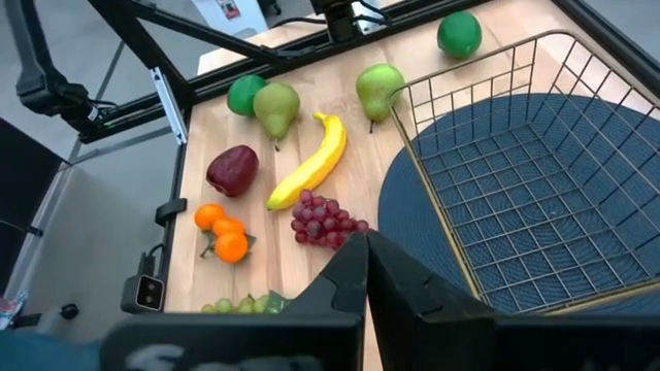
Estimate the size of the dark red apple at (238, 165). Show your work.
Actual size: about 8.1 cm
Edges: (216, 188), (253, 151)
Size in pixels = sqrt((253 - 216)^2 + (188 - 151)^2) = 52 px
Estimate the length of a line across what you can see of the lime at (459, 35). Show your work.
Actual size: about 6.7 cm
Edges: (437, 35), (481, 35)
Size in pixels = 481 - 437 = 44 px
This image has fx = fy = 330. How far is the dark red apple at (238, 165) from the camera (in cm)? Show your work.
Depth = focal length * actual size / size in pixels = 330 * 8.1 / 52 = 51.4 cm
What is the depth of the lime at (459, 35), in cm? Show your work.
Depth = focal length * actual size / size in pixels = 330 * 6.7 / 44 = 50.2 cm
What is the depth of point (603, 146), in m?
0.412
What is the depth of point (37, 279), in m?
1.756
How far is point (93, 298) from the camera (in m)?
1.574
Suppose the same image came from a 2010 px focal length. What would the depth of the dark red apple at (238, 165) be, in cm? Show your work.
Depth = focal length * actual size / size in pixels = 2010 * 8.1 / 52 = 313.1 cm
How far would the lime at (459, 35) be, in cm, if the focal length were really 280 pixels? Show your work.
Depth = focal length * actual size / size in pixels = 280 * 6.7 / 44 = 42.6 cm
